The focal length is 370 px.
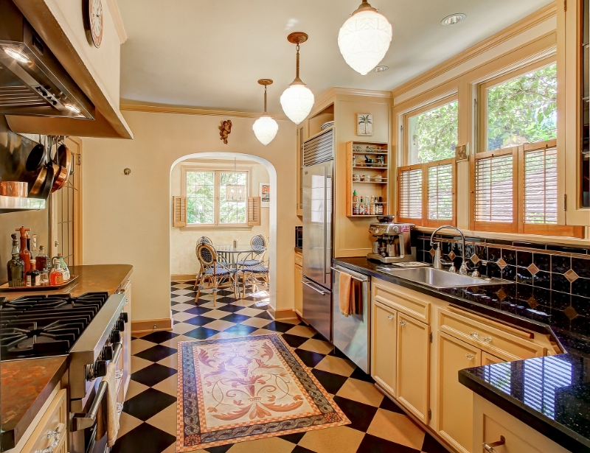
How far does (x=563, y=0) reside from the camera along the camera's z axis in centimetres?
169

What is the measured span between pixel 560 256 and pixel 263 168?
588 centimetres

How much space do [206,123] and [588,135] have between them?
3.66m

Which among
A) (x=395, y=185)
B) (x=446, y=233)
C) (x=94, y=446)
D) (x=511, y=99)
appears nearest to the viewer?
(x=94, y=446)

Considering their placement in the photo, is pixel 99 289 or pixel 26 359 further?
pixel 99 289

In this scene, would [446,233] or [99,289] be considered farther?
[446,233]

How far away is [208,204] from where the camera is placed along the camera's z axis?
7.19 metres

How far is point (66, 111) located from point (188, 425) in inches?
76.6

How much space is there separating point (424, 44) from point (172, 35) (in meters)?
1.80

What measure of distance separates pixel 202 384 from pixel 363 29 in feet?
8.79

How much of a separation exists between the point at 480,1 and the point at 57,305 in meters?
2.79

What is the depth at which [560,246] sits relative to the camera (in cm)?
212

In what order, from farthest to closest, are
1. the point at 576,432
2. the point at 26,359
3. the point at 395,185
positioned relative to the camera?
the point at 395,185 > the point at 26,359 > the point at 576,432

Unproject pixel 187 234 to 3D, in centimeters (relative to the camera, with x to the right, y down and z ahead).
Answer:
(-204, 15, 700)

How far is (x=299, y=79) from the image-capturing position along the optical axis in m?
2.51

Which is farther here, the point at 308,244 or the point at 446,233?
the point at 308,244

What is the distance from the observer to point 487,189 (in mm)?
2672

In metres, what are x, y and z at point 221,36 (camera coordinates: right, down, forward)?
(-0.51, -1.33, 2.57)

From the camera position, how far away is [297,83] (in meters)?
2.50

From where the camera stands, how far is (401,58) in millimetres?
2914

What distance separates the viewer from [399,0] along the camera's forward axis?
213cm

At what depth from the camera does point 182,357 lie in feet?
11.2

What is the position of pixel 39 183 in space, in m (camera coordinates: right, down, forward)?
(-1.58, -0.27, 2.28)
